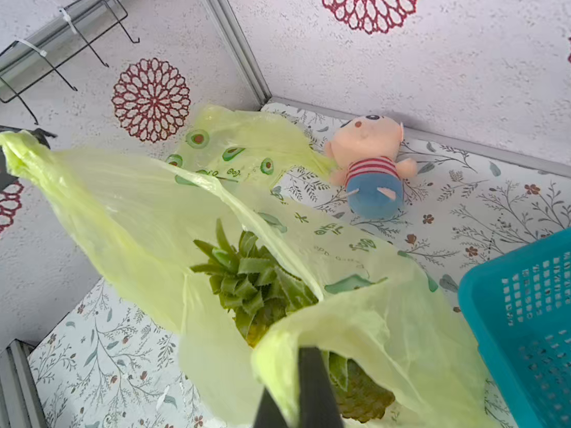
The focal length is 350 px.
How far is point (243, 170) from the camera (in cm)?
75.6
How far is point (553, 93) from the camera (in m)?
0.472
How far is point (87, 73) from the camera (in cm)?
65.5
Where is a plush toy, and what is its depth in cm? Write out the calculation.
Position in the image: (365, 142)
Endpoints: (354, 119), (389, 217)
Span in the image = √((389 − 354)² + (217 − 119)²) = 104 px
Physical span ≈ 16.0 cm
Distance = focal length × physical span / span in the image = 350 × 16.0 / 104 = 53.8 cm
